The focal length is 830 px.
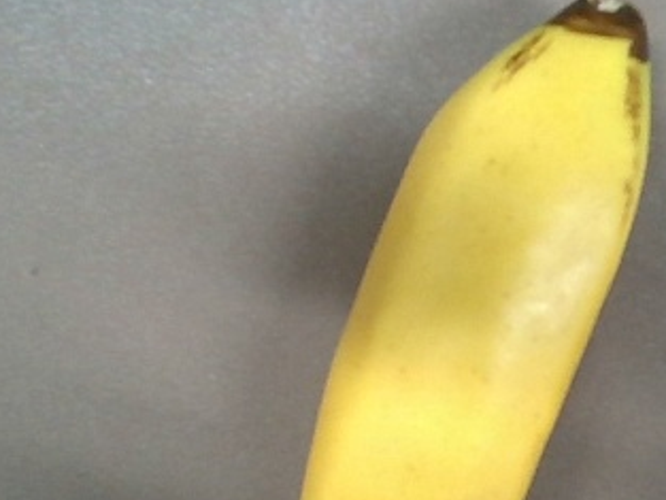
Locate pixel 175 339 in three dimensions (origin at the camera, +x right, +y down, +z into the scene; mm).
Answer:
(-30, 17, 162)

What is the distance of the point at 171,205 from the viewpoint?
6.21 inches

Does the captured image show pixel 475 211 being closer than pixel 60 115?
Yes

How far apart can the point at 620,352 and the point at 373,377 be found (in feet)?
0.177

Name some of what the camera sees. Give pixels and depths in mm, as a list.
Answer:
- banana (479, 369): 119 mm

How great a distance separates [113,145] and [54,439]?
0.196 ft

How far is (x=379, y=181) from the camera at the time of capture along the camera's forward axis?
0.497 ft

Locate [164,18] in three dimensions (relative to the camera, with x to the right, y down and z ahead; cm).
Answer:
(-2.8, -3.9, 15.3)

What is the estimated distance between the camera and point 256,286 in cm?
15.8

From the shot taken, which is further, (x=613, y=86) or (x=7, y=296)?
(x=7, y=296)

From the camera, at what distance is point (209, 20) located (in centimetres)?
15.1

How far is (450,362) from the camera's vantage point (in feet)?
0.393

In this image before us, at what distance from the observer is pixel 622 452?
153 mm

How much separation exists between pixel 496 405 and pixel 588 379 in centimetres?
4.0

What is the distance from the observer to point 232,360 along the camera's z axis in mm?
161

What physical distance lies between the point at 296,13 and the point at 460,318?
6.3 centimetres

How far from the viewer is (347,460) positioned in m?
0.127

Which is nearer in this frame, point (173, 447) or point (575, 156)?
point (575, 156)
